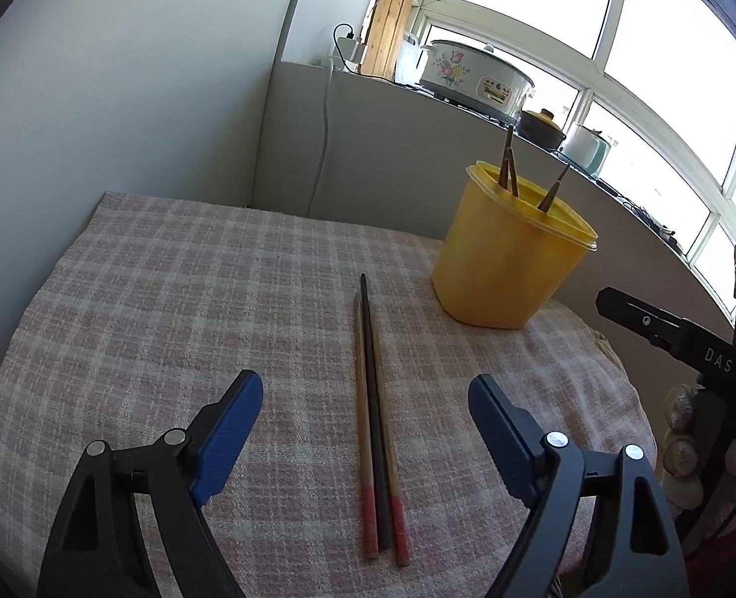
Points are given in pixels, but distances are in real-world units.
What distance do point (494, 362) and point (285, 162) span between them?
0.49 meters

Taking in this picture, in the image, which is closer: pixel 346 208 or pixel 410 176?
pixel 410 176

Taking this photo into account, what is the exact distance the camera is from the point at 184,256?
0.25 m

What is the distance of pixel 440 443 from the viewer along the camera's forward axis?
19.4cm

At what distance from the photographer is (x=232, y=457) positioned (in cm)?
7.4

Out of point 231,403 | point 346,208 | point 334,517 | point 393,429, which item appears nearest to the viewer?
point 231,403

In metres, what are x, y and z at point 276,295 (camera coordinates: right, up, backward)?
(-0.079, 0.003, -0.255)

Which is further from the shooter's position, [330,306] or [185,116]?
[185,116]

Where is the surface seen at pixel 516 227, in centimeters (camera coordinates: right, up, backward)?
(11.7, 5.6, -21.6)

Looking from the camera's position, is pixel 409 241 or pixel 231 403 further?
pixel 409 241

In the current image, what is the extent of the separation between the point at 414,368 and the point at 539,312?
23.2 cm

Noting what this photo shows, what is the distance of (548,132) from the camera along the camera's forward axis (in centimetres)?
65.9

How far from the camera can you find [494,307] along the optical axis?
0.28m

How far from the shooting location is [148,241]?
0.25m

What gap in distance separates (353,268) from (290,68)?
40.3 cm

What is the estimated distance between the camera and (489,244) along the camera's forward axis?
24.1 cm

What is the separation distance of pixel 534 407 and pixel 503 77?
0.61m

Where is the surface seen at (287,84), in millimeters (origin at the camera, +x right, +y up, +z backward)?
(-140, 378, -428)

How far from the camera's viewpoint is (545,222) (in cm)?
20.7

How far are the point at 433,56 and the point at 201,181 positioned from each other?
21.97 inches

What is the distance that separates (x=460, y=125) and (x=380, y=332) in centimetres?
33.8

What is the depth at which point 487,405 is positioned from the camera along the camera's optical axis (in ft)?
0.30

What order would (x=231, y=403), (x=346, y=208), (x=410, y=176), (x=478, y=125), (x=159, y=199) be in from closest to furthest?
1. (x=231, y=403)
2. (x=159, y=199)
3. (x=478, y=125)
4. (x=410, y=176)
5. (x=346, y=208)
